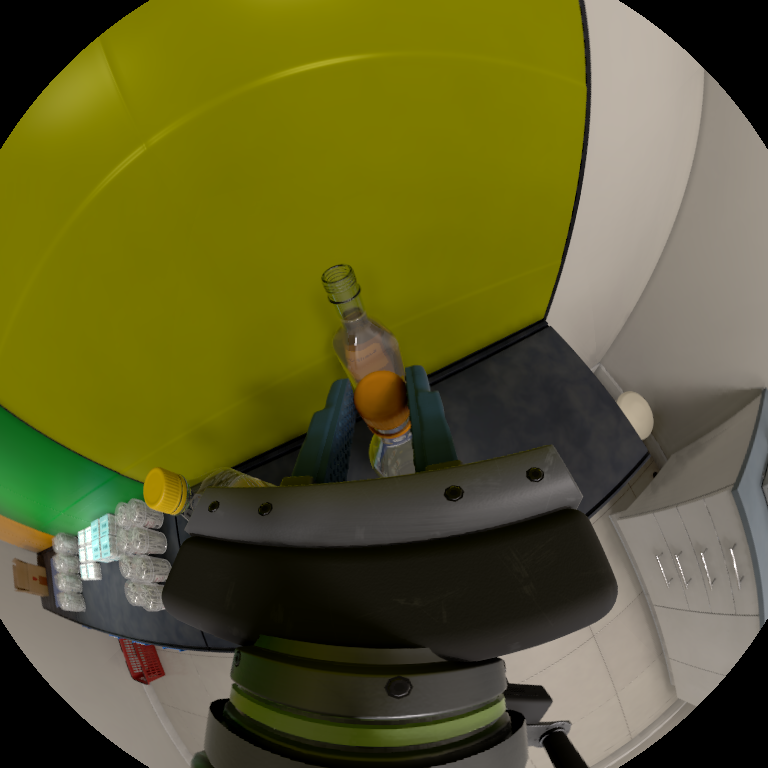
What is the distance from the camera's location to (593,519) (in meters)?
0.98

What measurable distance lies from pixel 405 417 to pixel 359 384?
3.2 centimetres

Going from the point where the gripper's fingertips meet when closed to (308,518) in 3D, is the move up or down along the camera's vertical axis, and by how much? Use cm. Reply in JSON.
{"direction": "down", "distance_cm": 3.2}

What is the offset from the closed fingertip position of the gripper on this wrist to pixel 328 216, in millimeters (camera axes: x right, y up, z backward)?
(-47, 149, -49)

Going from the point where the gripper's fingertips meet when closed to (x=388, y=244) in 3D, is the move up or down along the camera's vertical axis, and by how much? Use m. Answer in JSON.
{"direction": "up", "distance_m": 0.143}

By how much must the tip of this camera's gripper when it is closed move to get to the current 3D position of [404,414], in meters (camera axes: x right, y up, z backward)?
(0.014, -0.015, 0.004)

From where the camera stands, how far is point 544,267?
0.37m

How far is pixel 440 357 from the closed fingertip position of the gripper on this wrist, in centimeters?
31.5

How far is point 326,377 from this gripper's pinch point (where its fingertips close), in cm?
23.1

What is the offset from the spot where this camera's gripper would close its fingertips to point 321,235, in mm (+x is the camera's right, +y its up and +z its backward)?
(-54, 136, -61)

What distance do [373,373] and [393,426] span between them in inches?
1.27

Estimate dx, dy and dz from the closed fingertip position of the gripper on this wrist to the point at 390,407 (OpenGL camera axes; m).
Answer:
(0.006, -0.011, 0.011)

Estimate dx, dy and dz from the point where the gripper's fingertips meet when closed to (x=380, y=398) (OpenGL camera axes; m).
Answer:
(0.000, -0.006, 0.008)

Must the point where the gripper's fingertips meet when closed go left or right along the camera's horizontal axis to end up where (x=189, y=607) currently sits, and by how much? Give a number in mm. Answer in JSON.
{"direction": "left", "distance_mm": 45}

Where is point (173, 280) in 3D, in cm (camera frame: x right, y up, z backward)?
(-18.8, 9.3, -17.9)

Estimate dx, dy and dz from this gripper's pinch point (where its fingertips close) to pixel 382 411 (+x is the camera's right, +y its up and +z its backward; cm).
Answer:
(0.1, -1.3, 1.1)

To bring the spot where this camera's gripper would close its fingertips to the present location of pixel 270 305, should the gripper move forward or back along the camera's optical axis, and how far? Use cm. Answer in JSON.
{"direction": "forward", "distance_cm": 9.6}

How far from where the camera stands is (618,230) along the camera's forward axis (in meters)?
0.42

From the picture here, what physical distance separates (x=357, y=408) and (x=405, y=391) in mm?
28

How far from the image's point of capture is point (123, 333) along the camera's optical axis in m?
0.18
